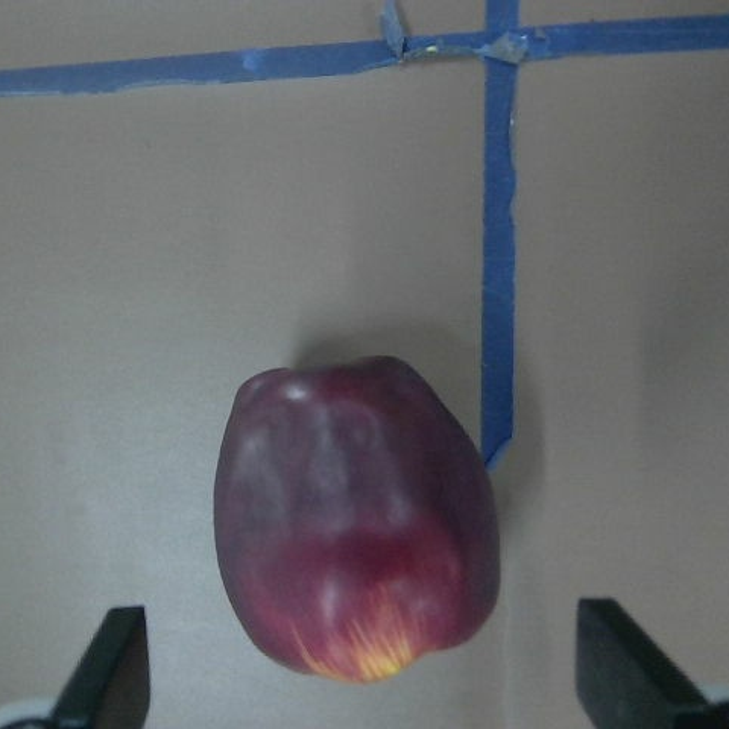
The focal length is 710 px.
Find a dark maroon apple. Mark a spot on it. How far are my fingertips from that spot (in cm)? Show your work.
Where the fingertips would meet: pixel (357, 618), depth ~ 16.0 cm
Dark maroon apple: pixel (357, 524), depth ~ 17.6 cm
Forward = object depth - fingertip depth = 17.6 - 16.0 = 1.6 cm
Right of the fingertips ~ 0.1 cm
Down from the fingertips ~ -1.8 cm
Distance = sqrt(forward**2 + right**2 + down**2) = sqrt(1.6**2 + 0.1**2 + (-1.8)**2) = 2.4 cm
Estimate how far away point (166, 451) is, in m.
0.243
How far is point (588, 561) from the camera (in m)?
0.225
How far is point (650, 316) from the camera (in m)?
0.215
